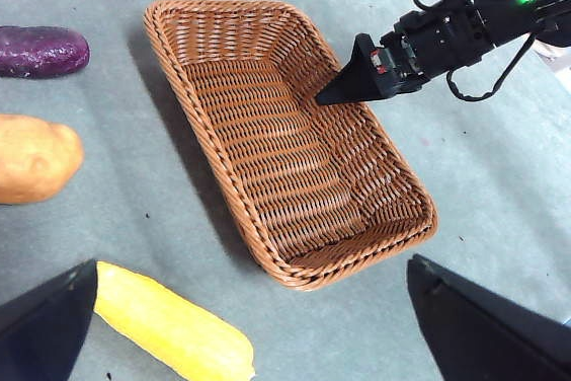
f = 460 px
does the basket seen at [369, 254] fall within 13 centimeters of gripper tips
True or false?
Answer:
False.
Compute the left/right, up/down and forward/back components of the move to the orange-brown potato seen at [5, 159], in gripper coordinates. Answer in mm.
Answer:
Left: 160 millimeters, then down: 21 millimeters, then forward: 176 millimeters.
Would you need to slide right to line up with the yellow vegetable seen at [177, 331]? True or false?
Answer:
False.
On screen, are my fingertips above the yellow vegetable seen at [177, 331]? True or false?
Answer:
True.
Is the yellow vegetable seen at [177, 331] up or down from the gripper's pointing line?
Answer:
Down.
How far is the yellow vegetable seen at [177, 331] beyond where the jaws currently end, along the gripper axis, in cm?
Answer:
Approx. 13.7 centimeters.
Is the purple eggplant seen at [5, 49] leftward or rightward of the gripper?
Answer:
Left.
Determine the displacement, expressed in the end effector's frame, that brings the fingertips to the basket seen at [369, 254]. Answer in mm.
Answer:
Right: 89 millimeters, then down: 113 millimeters, then forward: 215 millimeters.
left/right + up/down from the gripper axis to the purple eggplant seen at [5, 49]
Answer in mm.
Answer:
Left: 201 millimeters, then up: 39 millimeters.
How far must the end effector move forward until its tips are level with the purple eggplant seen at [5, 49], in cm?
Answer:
Approx. 27.9 centimeters.
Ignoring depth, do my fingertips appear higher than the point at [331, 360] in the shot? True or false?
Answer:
True.
